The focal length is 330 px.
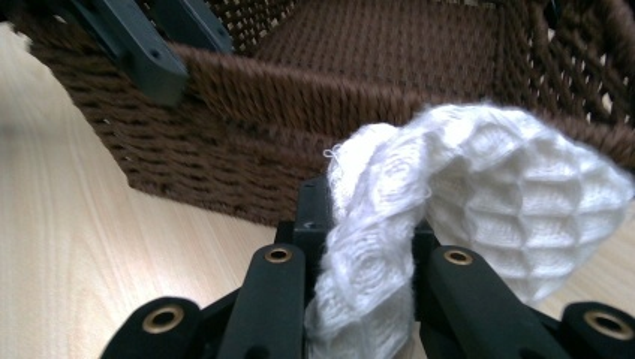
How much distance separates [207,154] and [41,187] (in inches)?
6.00

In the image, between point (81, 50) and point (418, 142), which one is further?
point (81, 50)

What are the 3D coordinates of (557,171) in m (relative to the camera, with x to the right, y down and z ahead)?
(0.058, -0.002, 0.078)

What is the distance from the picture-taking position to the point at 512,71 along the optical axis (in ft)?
0.886

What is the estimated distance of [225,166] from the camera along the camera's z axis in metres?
0.183

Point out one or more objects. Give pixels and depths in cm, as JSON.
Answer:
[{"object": "bunched white waffle cloth", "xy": [481, 196], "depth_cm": 8.5}]

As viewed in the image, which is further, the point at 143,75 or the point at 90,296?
the point at 90,296

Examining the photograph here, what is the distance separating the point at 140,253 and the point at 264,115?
135mm

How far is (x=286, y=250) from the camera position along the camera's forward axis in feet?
0.241

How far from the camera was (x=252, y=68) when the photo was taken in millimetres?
118

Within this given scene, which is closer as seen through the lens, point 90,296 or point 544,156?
point 544,156

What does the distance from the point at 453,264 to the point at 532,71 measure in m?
0.229

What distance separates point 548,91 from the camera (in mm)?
199

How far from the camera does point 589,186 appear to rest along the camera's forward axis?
3.17 inches

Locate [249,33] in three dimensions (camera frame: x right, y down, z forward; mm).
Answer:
(-70, -151, 335)

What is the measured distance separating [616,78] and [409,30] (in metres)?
0.272

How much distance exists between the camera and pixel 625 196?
82 millimetres

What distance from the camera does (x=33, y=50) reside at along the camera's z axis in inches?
5.83
